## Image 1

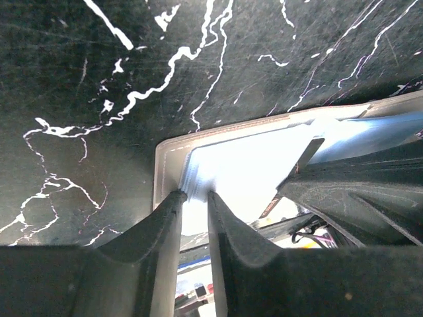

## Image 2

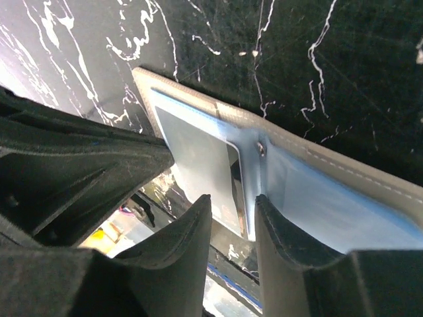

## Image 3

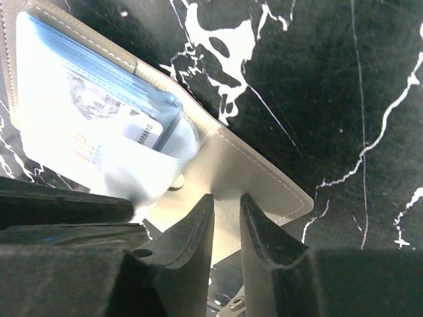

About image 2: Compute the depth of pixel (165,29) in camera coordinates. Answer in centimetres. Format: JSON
{"value_cm": 11.6}
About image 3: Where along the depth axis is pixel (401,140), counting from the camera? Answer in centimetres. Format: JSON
{"value_cm": 9.5}
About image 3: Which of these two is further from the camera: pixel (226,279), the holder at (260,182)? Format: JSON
{"value": "pixel (226,279)"}
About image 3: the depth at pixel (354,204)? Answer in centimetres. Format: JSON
{"value_cm": 12.1}
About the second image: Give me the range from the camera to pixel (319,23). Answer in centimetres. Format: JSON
{"value_cm": 7.3}
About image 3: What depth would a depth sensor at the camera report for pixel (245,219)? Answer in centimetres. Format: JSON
{"value_cm": 10.8}
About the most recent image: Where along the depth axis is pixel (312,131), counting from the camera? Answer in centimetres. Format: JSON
{"value_cm": 10.9}
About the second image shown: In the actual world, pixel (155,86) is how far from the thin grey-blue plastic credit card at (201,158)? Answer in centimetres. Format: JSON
{"value_cm": 4.6}
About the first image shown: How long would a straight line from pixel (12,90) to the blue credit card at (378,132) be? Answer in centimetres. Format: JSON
{"value_cm": 16.5}
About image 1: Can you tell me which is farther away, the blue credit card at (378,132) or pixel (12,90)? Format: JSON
{"value": "blue credit card at (378,132)"}
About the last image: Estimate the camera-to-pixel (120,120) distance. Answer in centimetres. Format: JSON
{"value_cm": 12.6}
